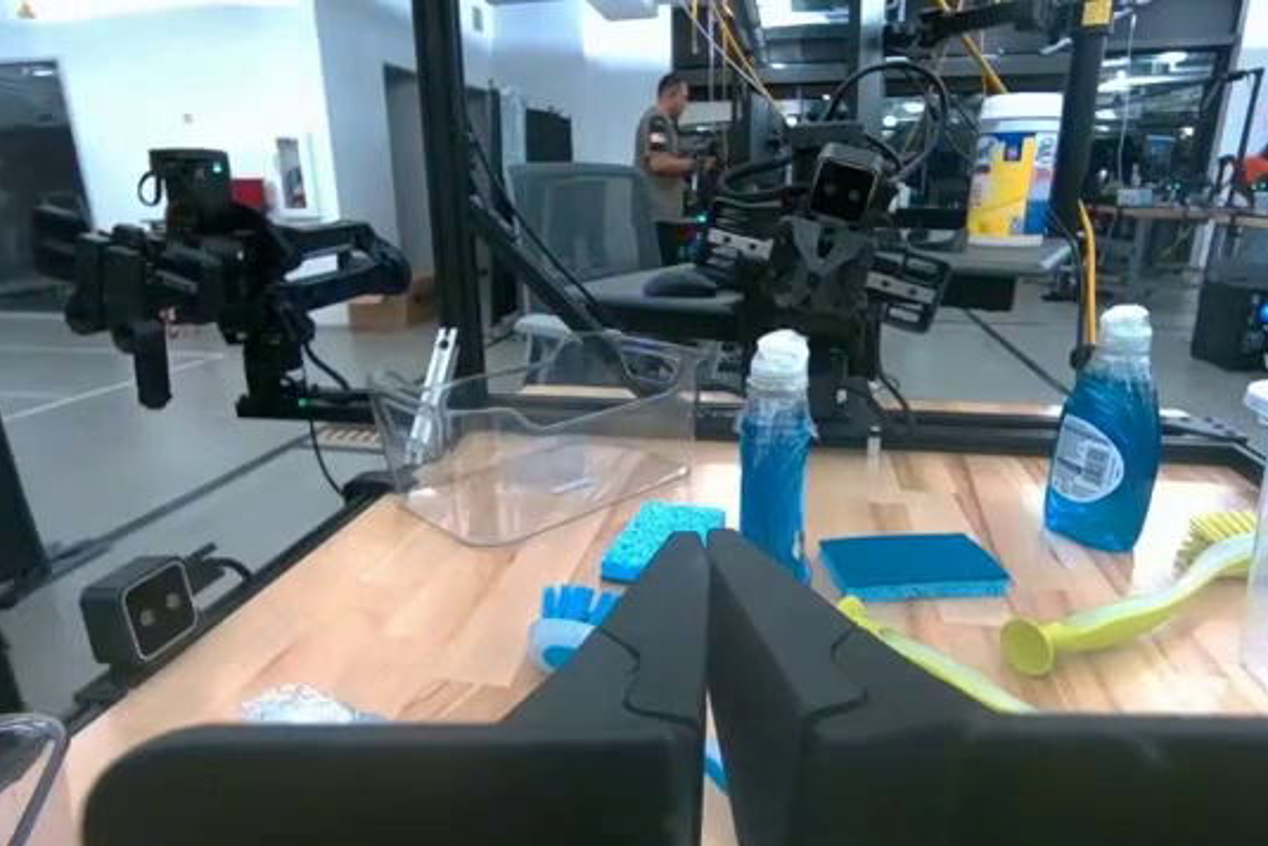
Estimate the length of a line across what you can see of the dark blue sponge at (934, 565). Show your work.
True size ≈ 11.1 cm
Edges: (828, 570), (996, 563)
Apparent size = √((996 - 828)² + (570 - 563)²) = 168 px
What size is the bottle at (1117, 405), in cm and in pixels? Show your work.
True size ≈ 16.7 cm
Edges: (1087, 544), (1139, 306)
Apparent size = √((1139 - 1087)² + (544 - 306)²) = 244 px
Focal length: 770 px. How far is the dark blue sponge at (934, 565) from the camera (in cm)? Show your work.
Depth = focal length × true size / apparent size = 770 × 11.1 / 168 = 50.9 cm
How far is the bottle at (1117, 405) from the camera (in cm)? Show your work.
Depth = focal length × true size / apparent size = 770 × 16.7 / 244 = 52.7 cm
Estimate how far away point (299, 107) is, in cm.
497.0
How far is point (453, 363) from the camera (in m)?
0.784
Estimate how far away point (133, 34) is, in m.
4.784
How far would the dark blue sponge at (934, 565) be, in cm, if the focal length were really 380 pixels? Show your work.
Depth = focal length × true size / apparent size = 380 × 11.1 / 168 = 25.1 cm
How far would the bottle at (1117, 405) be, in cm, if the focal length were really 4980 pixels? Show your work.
Depth = focal length × true size / apparent size = 4980 × 16.7 / 244 = 340.8 cm
